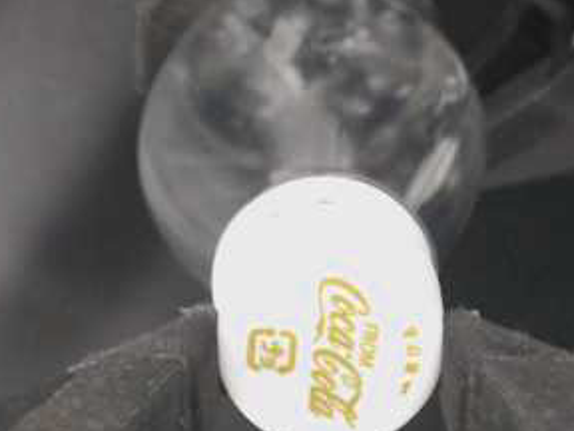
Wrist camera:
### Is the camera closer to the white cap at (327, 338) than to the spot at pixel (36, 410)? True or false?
false

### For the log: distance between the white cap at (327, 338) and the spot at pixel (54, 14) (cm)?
21.5 cm

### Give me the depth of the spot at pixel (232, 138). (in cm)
22.5 cm

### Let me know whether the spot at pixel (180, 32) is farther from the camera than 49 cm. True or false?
false

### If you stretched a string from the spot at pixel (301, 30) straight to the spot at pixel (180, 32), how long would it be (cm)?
5.3 cm

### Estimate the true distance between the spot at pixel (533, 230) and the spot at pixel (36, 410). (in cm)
27.8 cm

